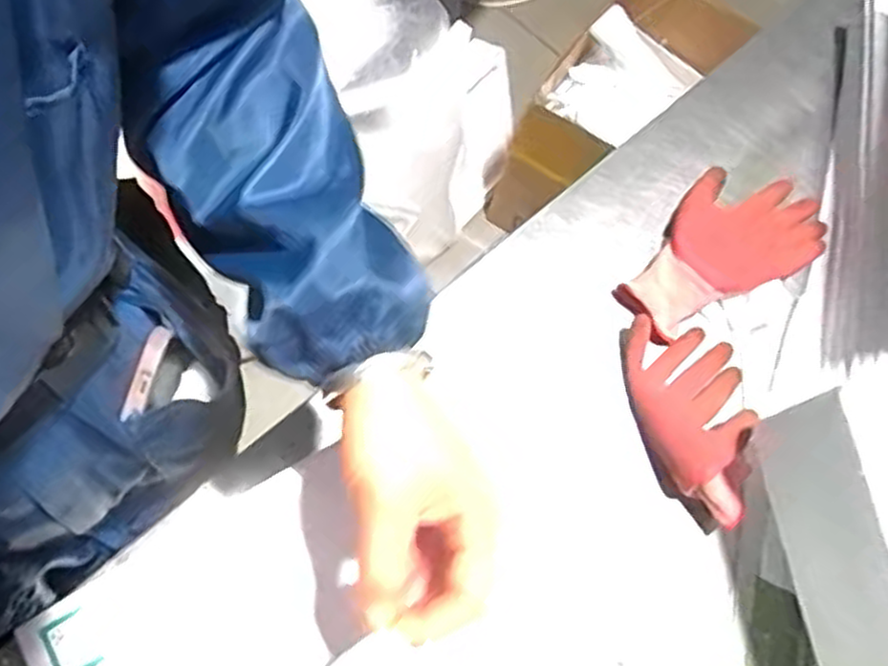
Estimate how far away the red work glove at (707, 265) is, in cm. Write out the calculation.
Opposite edges: (657, 342), (808, 198)
Real size ≈ 18.2 cm
Size in pixels = √((808 − 657)² + (342 − 198)²) = 209 px
Focal length ≈ 760 px
Distance from the camera = focal length × real size ÷ size in pixels = 760 × 18.2 ÷ 209 = 66.2 cm
